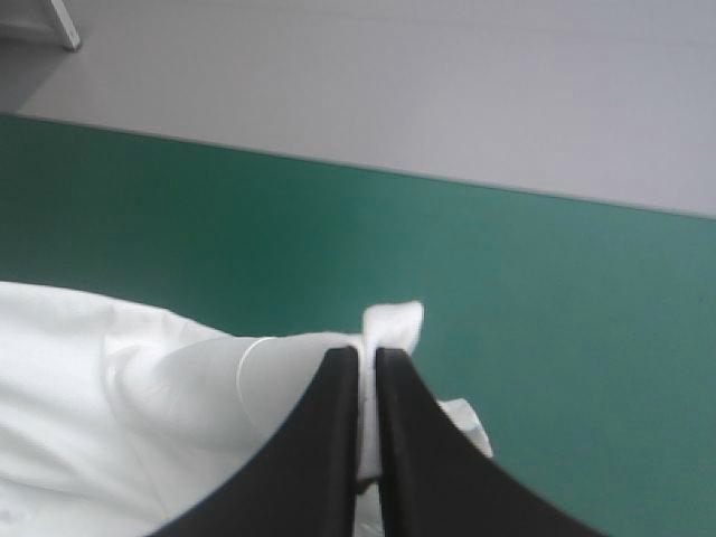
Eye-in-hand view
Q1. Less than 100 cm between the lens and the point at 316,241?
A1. Yes

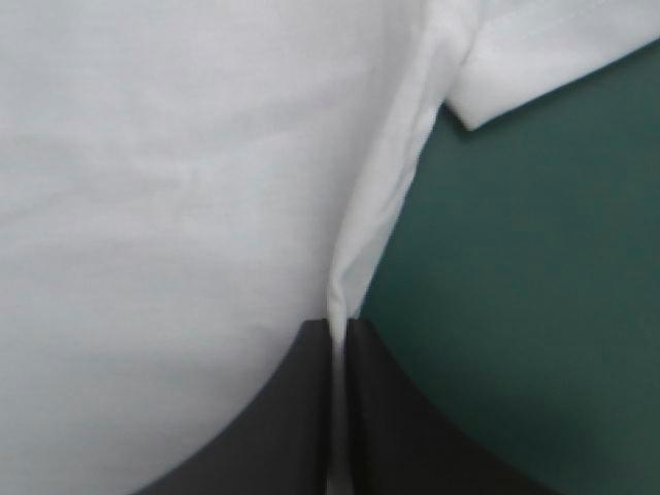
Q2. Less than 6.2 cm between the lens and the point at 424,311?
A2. No

